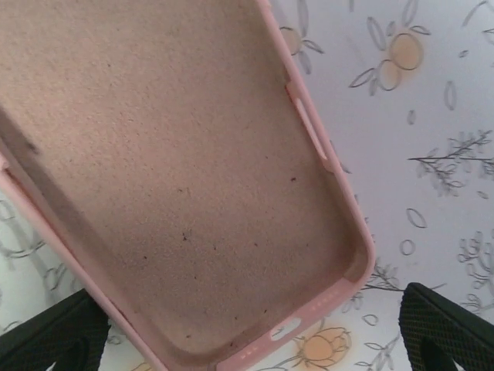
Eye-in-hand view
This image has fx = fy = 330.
The hand-frame displacement from the fingertips to the pink phone case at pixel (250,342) is 0 in to the left, 1 in down and 0 in forward.
The cutout at pixel (289,326) is located 1 in from the end effector's fingertips.
